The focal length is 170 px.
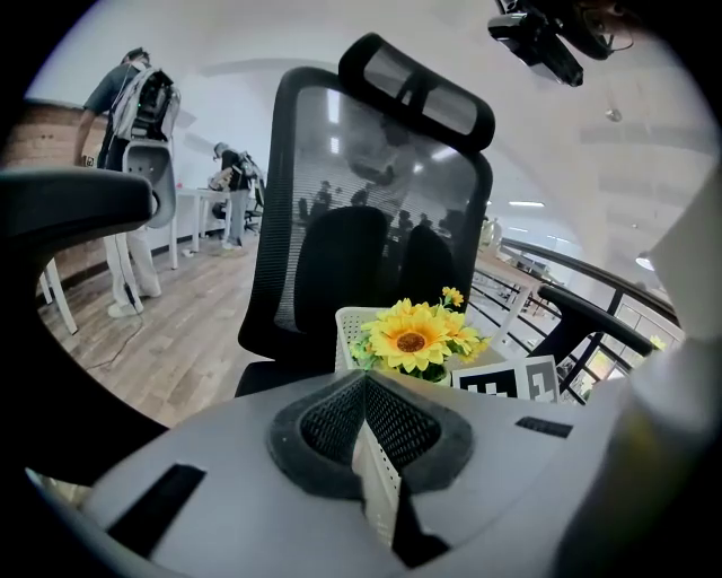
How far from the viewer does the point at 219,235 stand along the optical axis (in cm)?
230.0

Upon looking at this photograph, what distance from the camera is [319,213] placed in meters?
0.270

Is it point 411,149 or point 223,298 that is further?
point 223,298

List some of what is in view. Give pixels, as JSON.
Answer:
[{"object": "black mesh-backed office chair", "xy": [373, 203]}]

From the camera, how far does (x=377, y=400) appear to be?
91 mm

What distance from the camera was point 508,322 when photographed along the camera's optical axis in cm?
110.0

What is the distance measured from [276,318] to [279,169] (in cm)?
26.7

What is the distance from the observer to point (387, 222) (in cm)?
30.6

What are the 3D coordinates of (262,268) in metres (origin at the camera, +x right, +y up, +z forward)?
(-0.176, 0.034, 0.271)

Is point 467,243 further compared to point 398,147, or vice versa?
point 467,243

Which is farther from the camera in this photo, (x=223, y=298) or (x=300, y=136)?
(x=223, y=298)

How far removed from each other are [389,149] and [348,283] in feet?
0.893

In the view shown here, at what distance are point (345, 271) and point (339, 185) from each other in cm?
15.2

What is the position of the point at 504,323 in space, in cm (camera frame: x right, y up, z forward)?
(113.7, -28.9, 112.7)

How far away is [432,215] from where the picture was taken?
327mm

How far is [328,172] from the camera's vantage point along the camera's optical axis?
253mm

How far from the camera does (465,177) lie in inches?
12.66

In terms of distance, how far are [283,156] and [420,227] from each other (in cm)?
28.1
